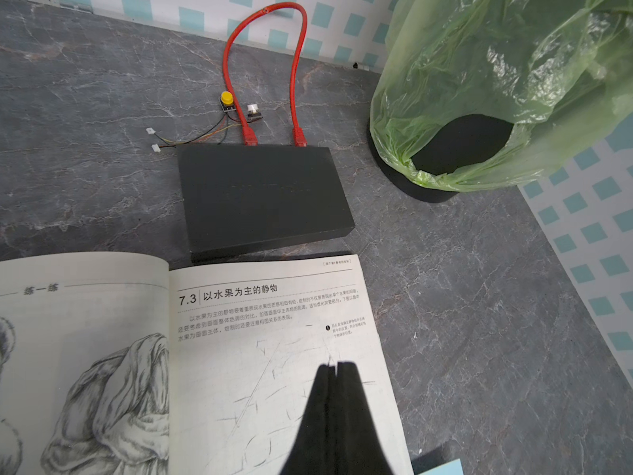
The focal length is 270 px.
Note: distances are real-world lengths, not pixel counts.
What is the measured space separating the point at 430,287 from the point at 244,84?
336 mm

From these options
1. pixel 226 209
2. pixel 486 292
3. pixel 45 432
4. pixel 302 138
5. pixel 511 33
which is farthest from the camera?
pixel 486 292

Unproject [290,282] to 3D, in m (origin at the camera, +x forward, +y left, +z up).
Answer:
(0.249, 0.023, -0.039)

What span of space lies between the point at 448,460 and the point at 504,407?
0.101 m

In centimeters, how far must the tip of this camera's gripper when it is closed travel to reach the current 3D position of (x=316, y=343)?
14.8

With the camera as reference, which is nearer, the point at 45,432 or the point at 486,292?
the point at 45,432

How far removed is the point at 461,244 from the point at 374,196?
0.148 meters

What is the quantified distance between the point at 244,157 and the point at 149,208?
95mm

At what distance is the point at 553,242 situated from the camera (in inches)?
20.43

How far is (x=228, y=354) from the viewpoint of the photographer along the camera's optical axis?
208 mm

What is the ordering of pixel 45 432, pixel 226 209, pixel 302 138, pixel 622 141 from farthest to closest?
pixel 622 141 > pixel 302 138 > pixel 226 209 > pixel 45 432

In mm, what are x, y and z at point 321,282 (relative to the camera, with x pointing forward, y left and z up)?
(262, -6, -41)

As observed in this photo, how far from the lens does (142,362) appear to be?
176mm

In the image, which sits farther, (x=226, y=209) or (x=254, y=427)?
(x=226, y=209)

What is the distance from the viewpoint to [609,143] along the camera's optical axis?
16.92 inches

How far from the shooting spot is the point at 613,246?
44.0 cm

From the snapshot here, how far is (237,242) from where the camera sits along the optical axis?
0.773ft

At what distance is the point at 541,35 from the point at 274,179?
0.758 feet

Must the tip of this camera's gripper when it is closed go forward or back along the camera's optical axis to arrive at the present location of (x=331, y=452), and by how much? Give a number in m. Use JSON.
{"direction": "back", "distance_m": 0.026}

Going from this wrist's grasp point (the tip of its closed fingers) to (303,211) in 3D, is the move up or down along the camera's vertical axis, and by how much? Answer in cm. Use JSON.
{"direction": "up", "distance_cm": 7.3}

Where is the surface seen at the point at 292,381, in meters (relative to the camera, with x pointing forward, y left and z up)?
(0.219, 0.018, -0.108)

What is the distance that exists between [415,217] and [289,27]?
33.4 centimetres

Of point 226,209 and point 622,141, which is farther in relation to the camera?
point 622,141

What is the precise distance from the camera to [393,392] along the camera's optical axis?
258 millimetres

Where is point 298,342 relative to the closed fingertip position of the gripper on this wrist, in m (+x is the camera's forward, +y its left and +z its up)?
(0.136, 0.021, -0.036)

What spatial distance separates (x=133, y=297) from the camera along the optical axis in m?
0.183

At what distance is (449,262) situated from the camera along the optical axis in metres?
0.352
